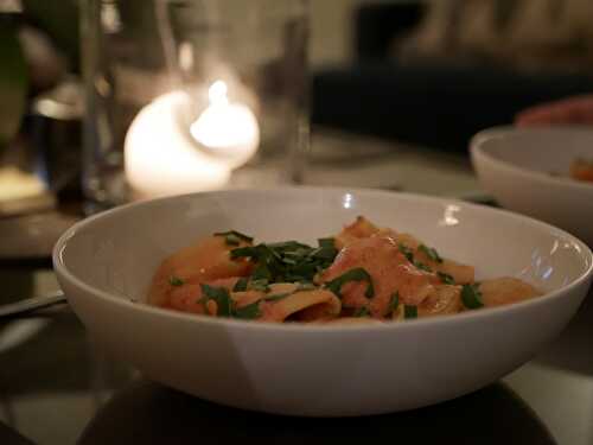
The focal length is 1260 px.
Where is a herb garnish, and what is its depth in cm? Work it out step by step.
Location: (288, 260)
Opposite edges: (231, 258), (335, 258)
Size in the image = 335 − 231 = 104 px
Actual size ≈ 4.1 cm
Distance from the camera = focal length × actual size / size in the image = 1260 × 4.1 / 104 = 49.7 cm
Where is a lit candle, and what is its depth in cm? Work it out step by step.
Location: (184, 154)
Opposite edges: (126, 167), (256, 121)
Size in the image = √((256 − 126)² + (167 − 121)²) = 138 px
Actual size ≈ 7.8 cm
Distance from the camera = focal length × actual size / size in the image = 1260 × 7.8 / 138 = 71.2 cm
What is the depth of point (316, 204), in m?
0.56
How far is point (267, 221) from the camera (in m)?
0.56
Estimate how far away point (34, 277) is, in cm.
57.6
